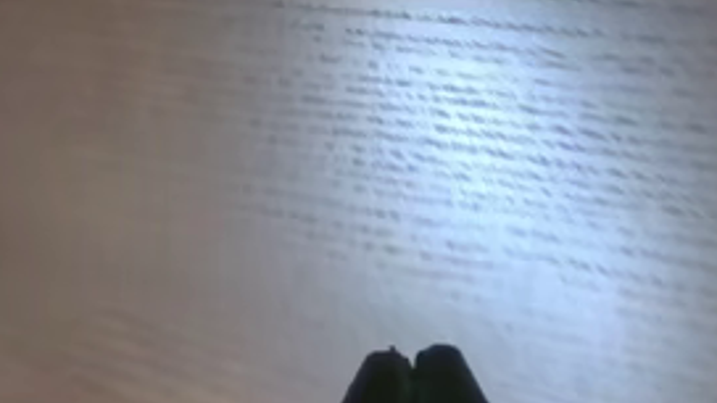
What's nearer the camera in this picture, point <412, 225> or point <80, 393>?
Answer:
Point <412, 225>.
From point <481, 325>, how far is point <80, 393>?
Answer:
15.8 centimeters.
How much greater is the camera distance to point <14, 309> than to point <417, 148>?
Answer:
10.3 centimeters.
